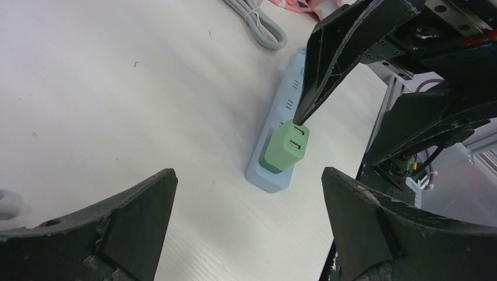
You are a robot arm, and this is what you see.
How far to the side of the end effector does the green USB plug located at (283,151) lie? Right 3.1 centimeters
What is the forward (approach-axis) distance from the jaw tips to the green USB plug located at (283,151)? 6.0 centimeters
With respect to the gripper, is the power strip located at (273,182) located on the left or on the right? Right
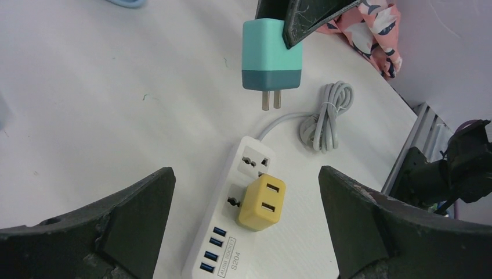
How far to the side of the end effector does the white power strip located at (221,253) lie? Left 2.3 centimeters
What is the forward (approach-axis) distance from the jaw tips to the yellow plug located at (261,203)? 1.2 centimeters
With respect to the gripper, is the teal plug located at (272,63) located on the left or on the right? Right
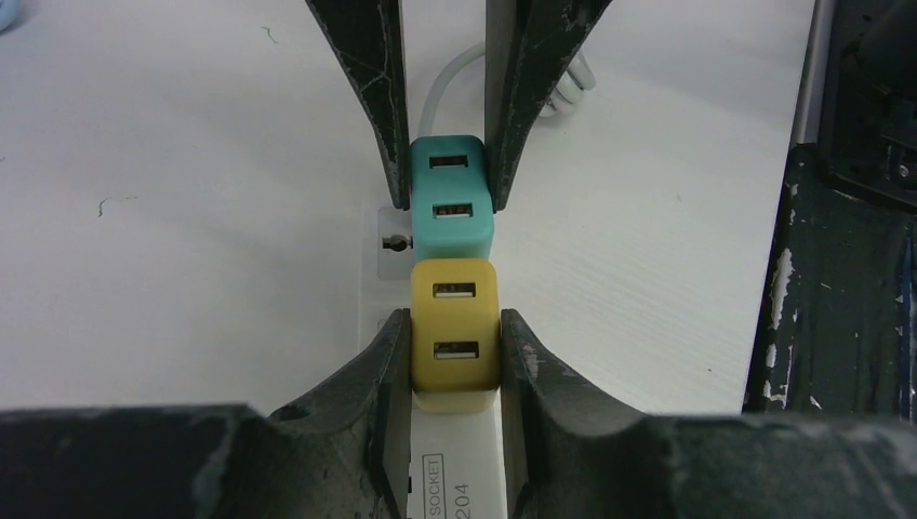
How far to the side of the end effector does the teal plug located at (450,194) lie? Left 0.3 centimeters
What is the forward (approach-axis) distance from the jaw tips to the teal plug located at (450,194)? 2.9 centimeters
